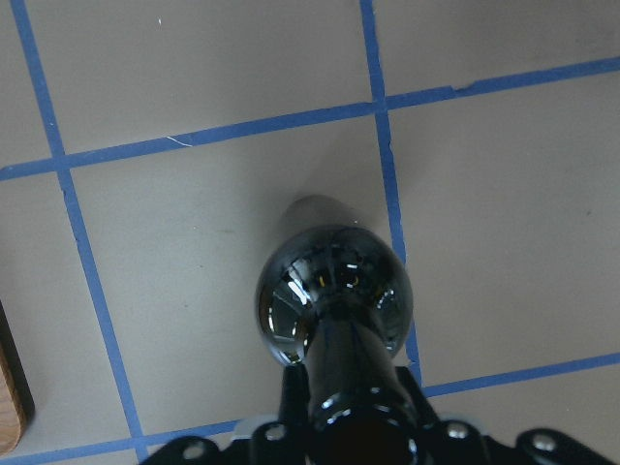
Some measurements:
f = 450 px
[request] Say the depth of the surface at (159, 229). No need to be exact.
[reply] ~35 cm
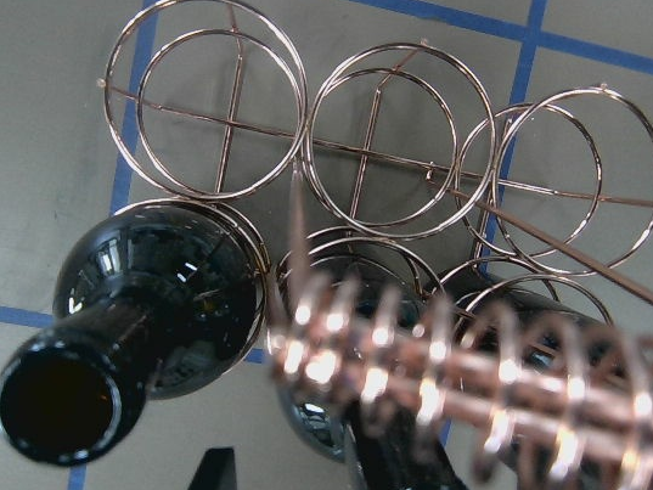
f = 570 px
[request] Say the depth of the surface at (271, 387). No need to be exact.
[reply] ~37 cm
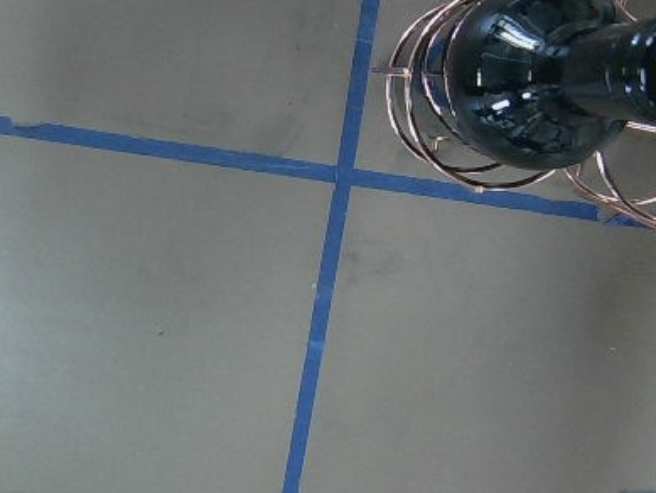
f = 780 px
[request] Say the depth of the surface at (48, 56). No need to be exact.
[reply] ~43 cm
